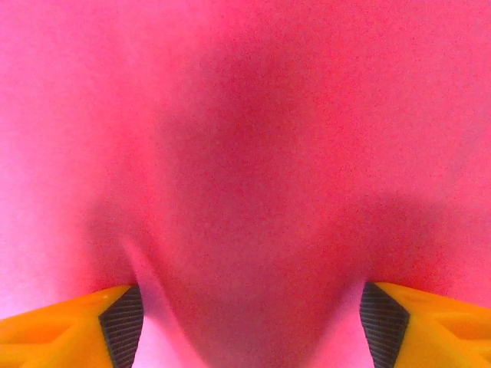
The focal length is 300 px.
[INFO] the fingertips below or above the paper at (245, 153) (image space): below
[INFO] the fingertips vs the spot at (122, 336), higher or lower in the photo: higher
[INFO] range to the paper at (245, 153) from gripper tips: 1.8 inches
